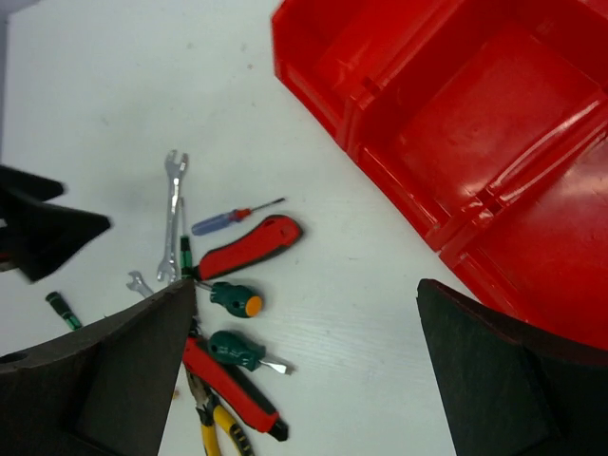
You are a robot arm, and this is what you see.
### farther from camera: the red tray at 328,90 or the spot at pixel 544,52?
The red tray at 328,90.

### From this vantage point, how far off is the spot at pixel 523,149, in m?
0.292 metres.

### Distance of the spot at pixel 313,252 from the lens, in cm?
38.0 centimetres.

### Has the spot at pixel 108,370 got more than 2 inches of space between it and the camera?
Yes.

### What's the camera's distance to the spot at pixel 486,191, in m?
0.238 metres.

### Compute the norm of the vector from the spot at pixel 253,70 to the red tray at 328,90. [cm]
12.0 centimetres.

